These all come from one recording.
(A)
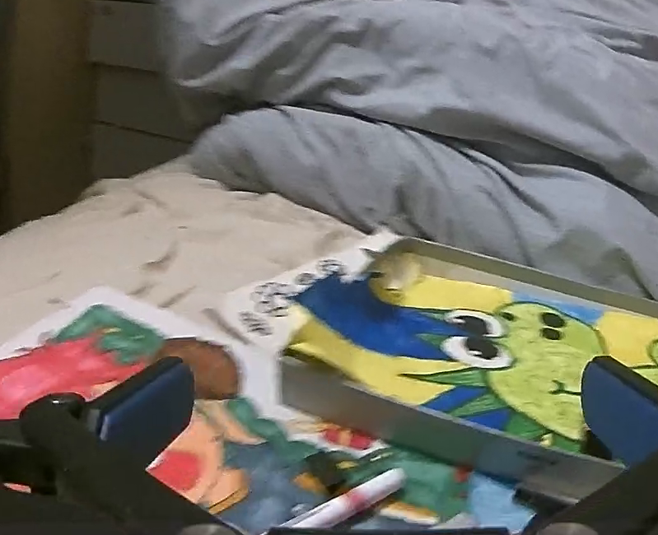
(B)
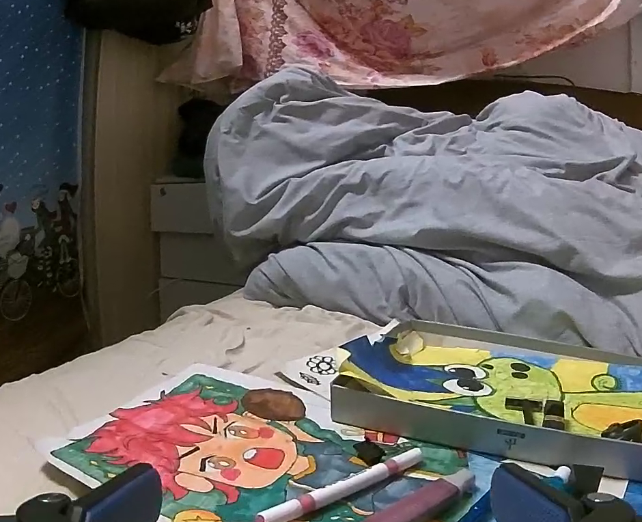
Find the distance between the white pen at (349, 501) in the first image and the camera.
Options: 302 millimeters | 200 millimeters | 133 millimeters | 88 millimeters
302 millimeters
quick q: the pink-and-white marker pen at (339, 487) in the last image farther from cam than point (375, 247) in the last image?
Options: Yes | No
No
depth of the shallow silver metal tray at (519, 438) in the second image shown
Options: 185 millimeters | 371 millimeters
371 millimeters
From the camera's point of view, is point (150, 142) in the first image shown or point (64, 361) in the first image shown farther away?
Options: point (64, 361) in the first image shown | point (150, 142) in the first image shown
point (150, 142) in the first image shown
